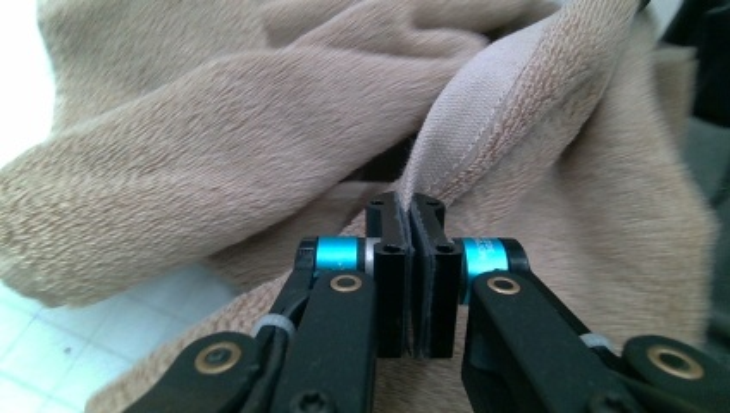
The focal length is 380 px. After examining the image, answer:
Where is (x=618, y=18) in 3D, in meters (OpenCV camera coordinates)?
(0.094, -0.070, 0.138)

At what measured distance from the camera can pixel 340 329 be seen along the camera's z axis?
6.0cm

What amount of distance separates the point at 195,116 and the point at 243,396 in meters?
0.096

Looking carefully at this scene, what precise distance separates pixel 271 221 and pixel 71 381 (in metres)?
0.094

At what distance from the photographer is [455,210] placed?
12.7 centimetres

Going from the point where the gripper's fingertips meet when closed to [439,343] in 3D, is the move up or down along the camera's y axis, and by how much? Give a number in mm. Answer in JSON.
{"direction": "down", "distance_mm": 23}

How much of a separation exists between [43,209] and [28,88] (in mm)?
139

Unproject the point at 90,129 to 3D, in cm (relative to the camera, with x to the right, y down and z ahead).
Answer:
(-8.8, -2.5, 11.8)

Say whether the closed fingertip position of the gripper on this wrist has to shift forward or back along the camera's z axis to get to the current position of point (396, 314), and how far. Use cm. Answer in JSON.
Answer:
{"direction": "back", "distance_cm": 3.1}

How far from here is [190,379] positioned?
0.053 m

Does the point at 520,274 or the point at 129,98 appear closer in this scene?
the point at 520,274

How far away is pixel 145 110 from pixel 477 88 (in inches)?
4.34

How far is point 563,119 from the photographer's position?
5.34 inches

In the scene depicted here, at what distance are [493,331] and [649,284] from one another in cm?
8.9

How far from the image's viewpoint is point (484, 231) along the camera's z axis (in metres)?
0.129

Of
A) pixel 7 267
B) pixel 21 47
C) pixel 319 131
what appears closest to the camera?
pixel 7 267

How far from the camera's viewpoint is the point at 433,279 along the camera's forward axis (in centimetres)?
8.0

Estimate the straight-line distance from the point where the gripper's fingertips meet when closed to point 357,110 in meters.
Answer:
0.047

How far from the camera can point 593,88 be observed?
0.454 feet

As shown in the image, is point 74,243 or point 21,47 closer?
point 74,243

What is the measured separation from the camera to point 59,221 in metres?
0.097

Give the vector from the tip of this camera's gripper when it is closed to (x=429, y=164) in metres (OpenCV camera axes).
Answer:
(0.011, -0.021, 0.005)

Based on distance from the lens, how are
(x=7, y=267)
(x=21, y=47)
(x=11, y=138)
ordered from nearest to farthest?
(x=7, y=267), (x=11, y=138), (x=21, y=47)

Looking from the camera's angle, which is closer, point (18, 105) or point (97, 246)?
point (97, 246)

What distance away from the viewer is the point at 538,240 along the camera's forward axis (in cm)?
14.7

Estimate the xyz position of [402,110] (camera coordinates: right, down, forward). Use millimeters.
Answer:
(13, -35, 137)

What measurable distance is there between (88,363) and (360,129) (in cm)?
13.1
